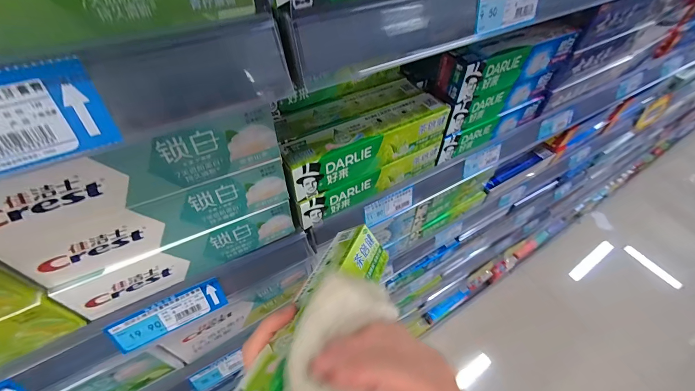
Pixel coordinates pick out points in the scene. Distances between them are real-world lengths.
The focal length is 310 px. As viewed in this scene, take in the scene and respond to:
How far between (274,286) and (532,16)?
1.448 ft

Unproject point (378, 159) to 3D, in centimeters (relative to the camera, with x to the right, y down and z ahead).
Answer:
(3.5, -4.0, 34.1)

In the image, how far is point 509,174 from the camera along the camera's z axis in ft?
2.195

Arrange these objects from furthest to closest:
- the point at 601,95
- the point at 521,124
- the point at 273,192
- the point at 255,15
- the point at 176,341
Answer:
the point at 601,95
the point at 521,124
the point at 176,341
the point at 273,192
the point at 255,15

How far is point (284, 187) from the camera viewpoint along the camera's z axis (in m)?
0.292

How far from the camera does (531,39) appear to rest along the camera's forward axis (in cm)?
35.6

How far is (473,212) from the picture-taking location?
66.6 centimetres

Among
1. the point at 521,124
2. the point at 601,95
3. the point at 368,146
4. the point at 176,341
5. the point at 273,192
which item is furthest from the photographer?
the point at 601,95

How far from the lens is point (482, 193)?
63.3 cm

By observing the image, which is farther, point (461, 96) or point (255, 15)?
point (461, 96)

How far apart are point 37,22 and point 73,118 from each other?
42 millimetres

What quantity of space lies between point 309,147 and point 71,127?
184 mm

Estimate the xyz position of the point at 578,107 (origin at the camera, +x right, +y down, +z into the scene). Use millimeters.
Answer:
(413, -157, 546)

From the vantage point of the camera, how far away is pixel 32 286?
0.756ft

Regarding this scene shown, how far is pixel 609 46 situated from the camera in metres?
0.447

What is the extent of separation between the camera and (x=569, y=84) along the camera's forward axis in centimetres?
46.0

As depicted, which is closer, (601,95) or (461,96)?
(461,96)

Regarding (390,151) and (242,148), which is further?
(390,151)

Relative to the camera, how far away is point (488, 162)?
47.6 cm

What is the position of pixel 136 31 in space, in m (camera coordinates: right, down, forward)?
(-0.108, -0.083, 0.156)

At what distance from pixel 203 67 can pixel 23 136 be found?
0.302ft

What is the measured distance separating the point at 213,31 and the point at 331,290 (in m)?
0.178

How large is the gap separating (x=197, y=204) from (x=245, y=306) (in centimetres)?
24.1
